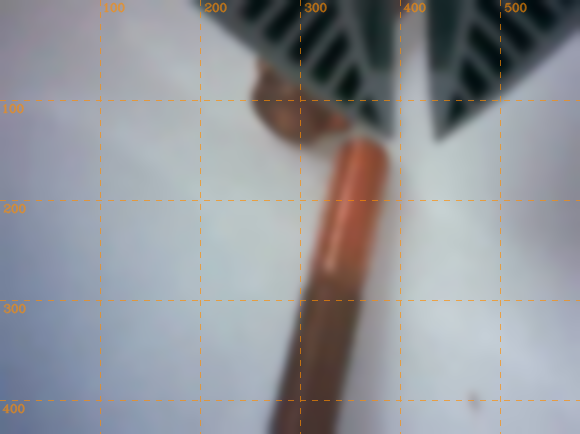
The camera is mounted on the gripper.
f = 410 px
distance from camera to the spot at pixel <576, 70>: 141 millimeters
